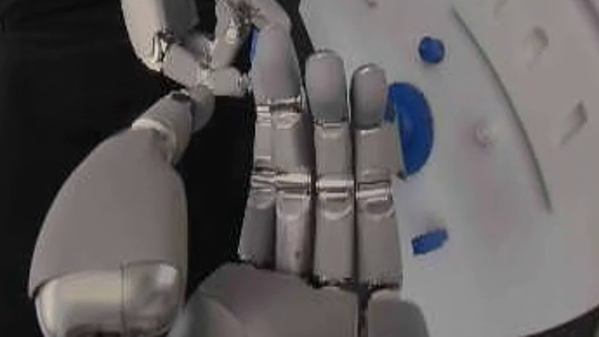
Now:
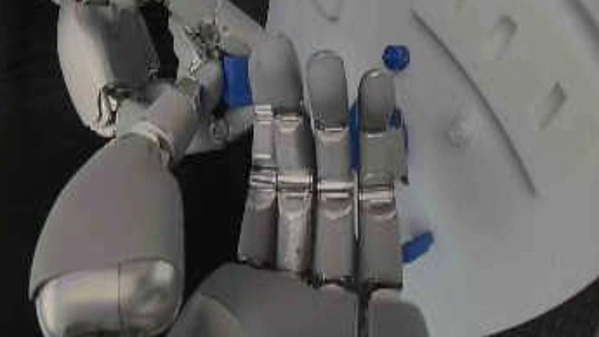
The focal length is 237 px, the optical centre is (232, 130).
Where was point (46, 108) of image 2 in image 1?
[72, 59]
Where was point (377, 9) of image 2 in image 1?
[417, 0]
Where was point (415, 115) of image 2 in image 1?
[444, 110]
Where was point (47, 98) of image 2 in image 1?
[74, 49]
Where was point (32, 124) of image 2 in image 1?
[57, 73]
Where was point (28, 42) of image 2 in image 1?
out of view
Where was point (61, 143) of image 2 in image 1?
[86, 94]
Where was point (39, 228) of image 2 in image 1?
[57, 174]
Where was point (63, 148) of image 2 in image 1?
[87, 99]
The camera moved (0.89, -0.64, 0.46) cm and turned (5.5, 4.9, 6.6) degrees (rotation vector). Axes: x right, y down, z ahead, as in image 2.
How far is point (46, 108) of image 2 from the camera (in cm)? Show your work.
Same point in image 1: (72, 59)
Lens distortion: too large to triangulate
Depth ≈ 94.9 cm
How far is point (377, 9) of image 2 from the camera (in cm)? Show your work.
Same point in image 1: (417, 0)
Lens distortion: too large to triangulate
Depth ≈ 15.1 cm
